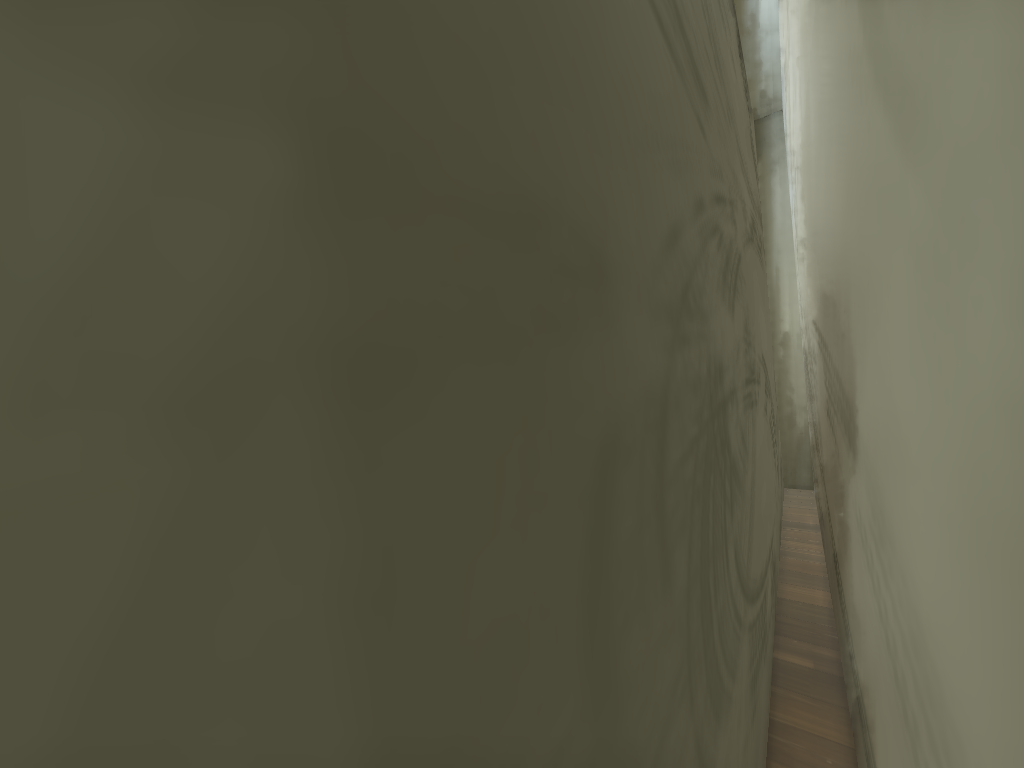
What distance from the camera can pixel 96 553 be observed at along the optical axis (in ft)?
0.232

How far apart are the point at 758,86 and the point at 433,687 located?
3.199 meters

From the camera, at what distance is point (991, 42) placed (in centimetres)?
11.3

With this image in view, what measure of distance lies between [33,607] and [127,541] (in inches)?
0.53

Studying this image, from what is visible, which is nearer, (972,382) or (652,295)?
(972,382)

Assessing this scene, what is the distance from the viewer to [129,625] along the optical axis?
2.89 inches

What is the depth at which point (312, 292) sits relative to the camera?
0.106m

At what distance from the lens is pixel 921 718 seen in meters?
0.258

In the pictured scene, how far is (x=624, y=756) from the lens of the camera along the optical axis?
250mm

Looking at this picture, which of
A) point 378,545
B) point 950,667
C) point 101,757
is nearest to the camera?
point 101,757

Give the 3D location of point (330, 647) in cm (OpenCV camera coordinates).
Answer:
(-4.9, 7.2, 10.4)

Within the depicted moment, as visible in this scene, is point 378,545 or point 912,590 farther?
point 912,590

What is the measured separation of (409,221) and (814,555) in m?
2.226

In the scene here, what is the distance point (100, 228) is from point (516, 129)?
0.584 feet

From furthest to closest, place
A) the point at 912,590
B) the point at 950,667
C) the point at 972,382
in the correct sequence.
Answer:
the point at 912,590 → the point at 950,667 → the point at 972,382

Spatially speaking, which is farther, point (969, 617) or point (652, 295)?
point (652, 295)

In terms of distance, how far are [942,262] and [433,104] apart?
0.727 ft

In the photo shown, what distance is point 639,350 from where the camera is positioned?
33.0cm

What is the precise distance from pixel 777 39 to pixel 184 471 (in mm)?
2934

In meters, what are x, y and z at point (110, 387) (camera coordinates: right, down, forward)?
(-0.078, 0.001, 0.074)

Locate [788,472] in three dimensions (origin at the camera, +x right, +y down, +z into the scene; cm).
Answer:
(186.8, 59.8, 257.2)

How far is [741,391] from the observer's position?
36.56 inches

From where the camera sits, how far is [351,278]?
0.116 m
